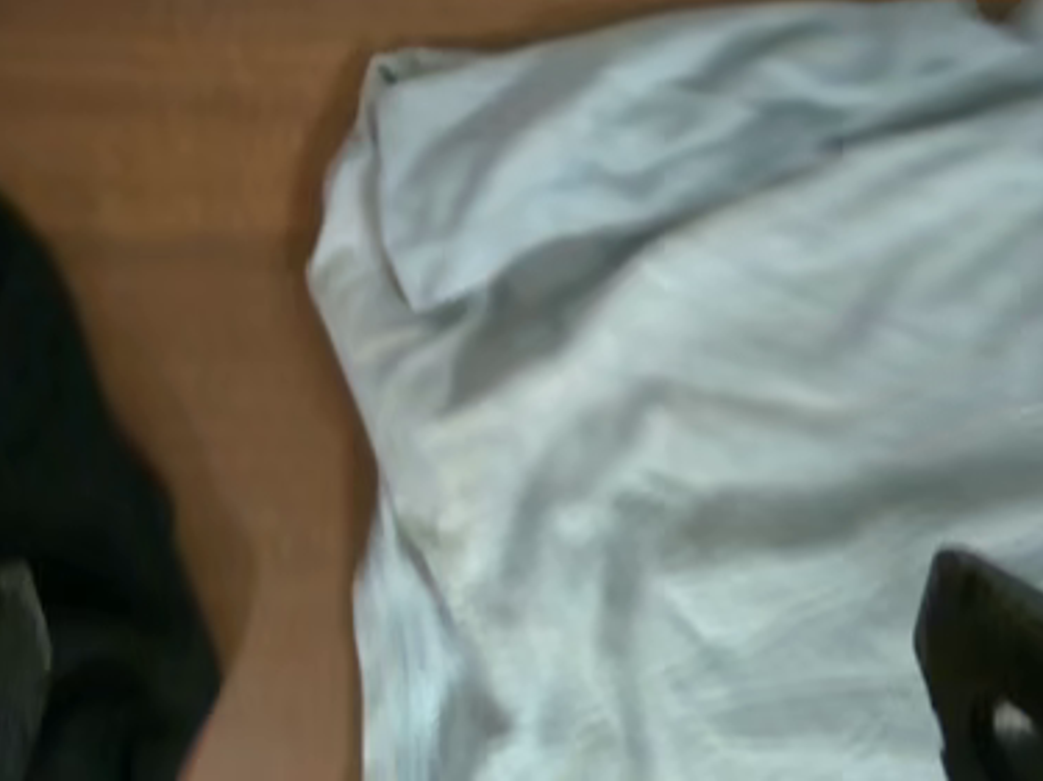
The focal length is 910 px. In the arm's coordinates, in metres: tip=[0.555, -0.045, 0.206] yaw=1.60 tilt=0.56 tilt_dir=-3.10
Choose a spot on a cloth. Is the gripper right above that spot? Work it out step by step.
Cloth: pixel (824, 290)
Where the gripper would land: (489, 445)
Gap right in the image ≈ 0.117 m
Gap up in the image ≈ 0.055 m
Image right, in the arm's axes = (cos(yaw), sin(yaw)) = (cos(1.60), sin(1.60)) = (-0.029, 1.000)
Image up, in the arm's axes = (-sin(yaw), cos(yaw)) = (-1.000, -0.029)
Move = gap right × image right + gap up × image up = 0.117 × (-0.029, 1.000) + 0.055 × (-1.000, -0.029) = (-0.058, 0.115) m
New position = tip + move = (0.555, -0.045) + (-0.058, 0.115) = (0.497, 0.070) m
Distance to move = √((-0.058)² + 0.115²) = 0.129 m
Lined up (within 0.02 m)? 0.129 ≥ 0.02, so no
